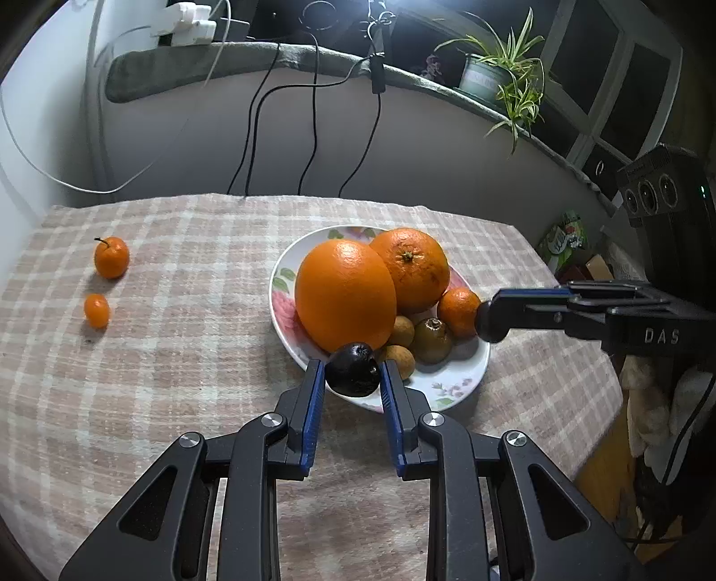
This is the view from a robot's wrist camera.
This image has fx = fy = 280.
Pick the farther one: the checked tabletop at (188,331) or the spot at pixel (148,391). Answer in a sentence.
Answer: Checking the checked tabletop at (188,331) against the spot at pixel (148,391), the farther from the camera turns out to be the checked tabletop at (188,331).
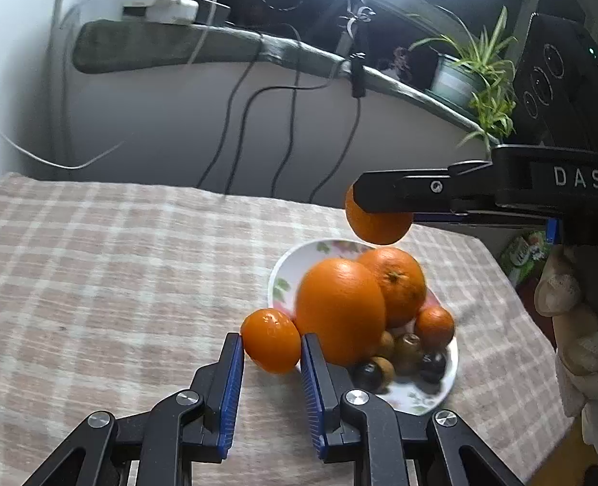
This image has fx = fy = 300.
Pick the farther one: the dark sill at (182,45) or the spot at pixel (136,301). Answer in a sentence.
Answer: Checking the dark sill at (182,45) against the spot at pixel (136,301), the farther from the camera turns out to be the dark sill at (182,45).
